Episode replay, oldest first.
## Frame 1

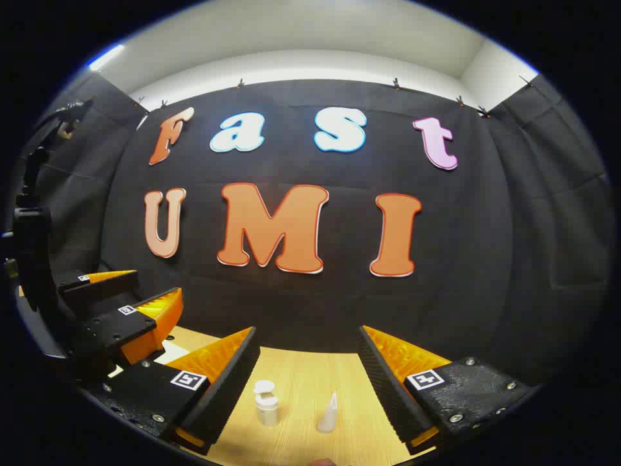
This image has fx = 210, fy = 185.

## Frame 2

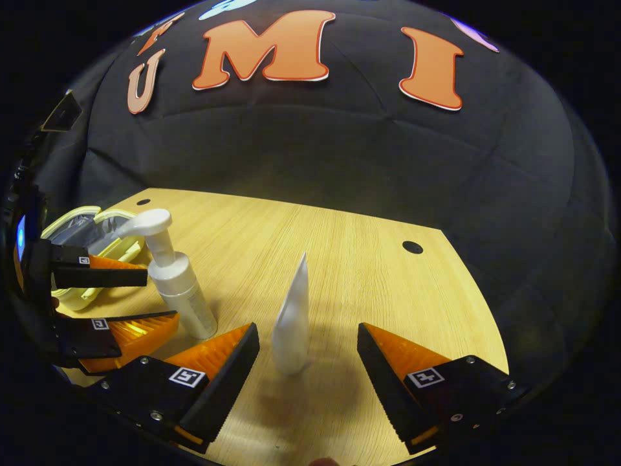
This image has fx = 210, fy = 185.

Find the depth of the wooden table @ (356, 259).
38.7cm.

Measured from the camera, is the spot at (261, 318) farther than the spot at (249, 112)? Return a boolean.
False

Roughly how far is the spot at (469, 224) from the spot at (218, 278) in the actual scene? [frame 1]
95.9cm.

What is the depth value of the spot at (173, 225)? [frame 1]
71.5cm.

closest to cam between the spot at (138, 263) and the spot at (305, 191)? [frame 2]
The spot at (138, 263).

